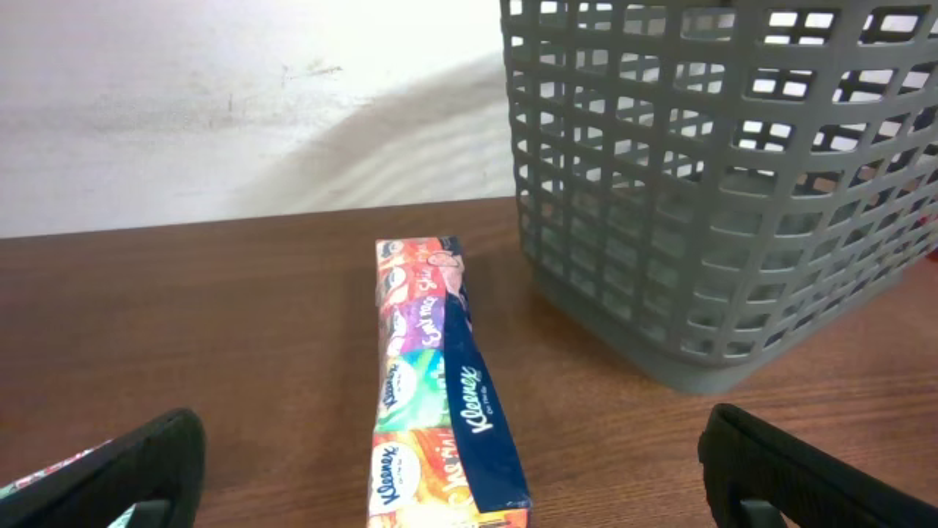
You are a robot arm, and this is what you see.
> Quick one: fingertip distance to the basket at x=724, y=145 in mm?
197mm
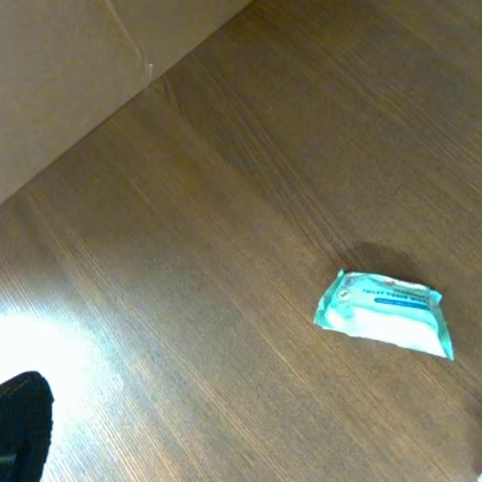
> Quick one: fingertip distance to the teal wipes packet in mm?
306mm
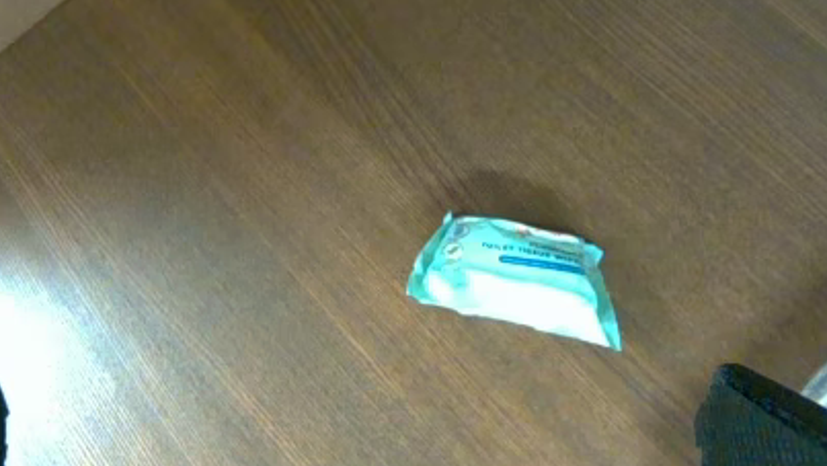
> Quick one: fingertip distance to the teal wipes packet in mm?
304mm
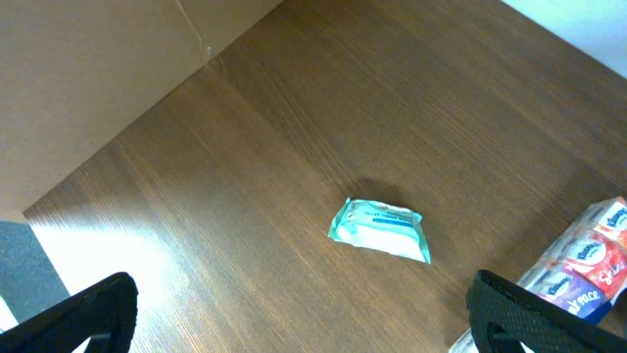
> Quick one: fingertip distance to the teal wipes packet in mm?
304mm
